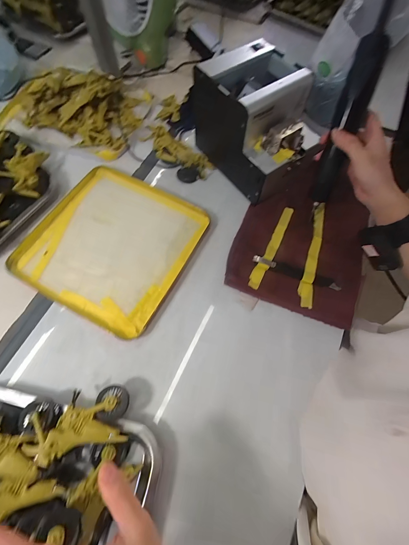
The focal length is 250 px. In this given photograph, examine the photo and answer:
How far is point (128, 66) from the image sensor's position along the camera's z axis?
0.60 meters

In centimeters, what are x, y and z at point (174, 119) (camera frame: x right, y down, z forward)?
(-6.1, -31.4, 51.2)

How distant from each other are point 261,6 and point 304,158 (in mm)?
654

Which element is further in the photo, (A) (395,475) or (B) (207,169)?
(B) (207,169)

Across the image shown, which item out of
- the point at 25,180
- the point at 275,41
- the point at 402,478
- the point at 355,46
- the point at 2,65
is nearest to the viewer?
the point at 402,478

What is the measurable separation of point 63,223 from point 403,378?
0.50 meters

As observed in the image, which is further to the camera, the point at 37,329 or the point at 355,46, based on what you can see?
the point at 355,46

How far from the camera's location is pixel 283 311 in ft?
1.22

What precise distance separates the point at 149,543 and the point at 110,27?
2.847 feet

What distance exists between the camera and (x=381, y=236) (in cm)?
36.7

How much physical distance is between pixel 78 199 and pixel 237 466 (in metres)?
0.47

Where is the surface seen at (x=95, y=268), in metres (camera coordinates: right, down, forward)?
(-0.167, -0.007, 0.386)

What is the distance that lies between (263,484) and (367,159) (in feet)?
1.41

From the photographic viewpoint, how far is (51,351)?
0.33 meters

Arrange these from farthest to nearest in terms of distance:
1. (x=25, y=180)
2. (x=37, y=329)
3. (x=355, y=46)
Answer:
(x=355, y=46) > (x=25, y=180) > (x=37, y=329)

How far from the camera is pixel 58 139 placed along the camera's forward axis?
19.48 inches

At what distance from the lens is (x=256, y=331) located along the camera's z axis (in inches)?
14.64

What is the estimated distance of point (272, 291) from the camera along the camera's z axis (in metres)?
0.38

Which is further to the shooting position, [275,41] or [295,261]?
[275,41]

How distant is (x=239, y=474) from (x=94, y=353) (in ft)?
0.77

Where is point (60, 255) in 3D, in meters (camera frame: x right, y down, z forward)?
(-0.226, -0.026, 0.395)

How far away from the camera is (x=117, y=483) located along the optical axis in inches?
7.92

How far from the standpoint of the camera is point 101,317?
0.36 m
